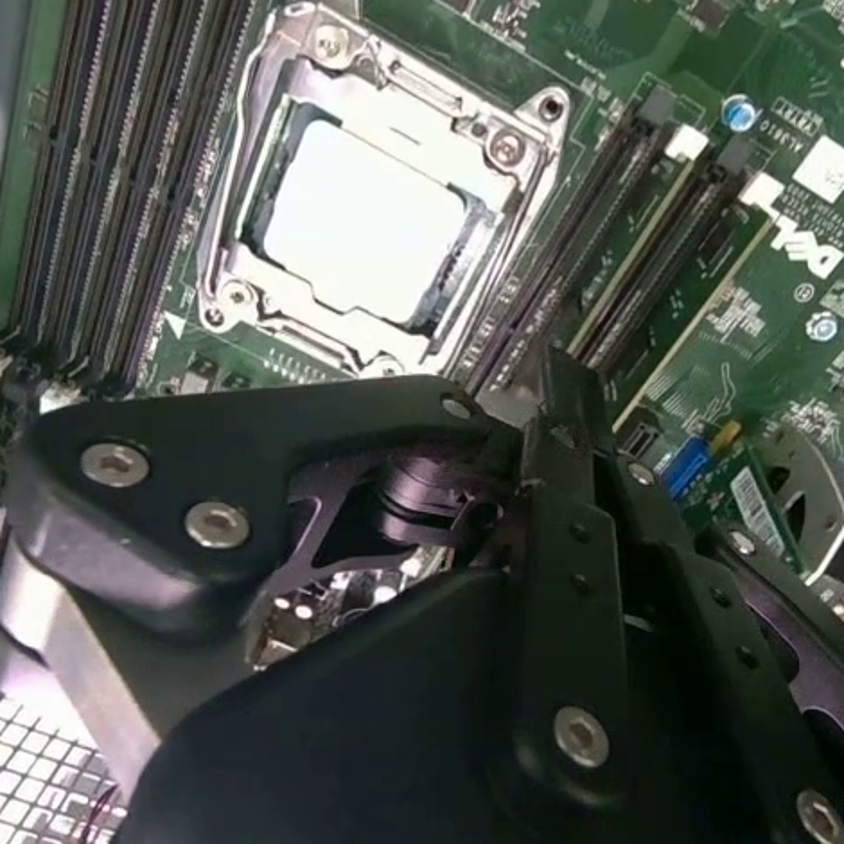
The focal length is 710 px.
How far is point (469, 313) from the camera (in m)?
0.20
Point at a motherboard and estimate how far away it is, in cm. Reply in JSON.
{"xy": [796, 216], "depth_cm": 18.1}
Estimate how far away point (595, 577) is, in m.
0.09
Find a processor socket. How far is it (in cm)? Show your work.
Location: (381, 193)
Edge pixels: (325, 363), (421, 61)
Apparent size = √((421 − 325)² + (363 − 61)²) = 317 px
Physical size ≈ 8.4 cm
Distance from the camera = focal length × physical size ÷ apparent size = 710 × 8.4 ÷ 317 = 18.8 cm
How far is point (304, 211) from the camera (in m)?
0.18
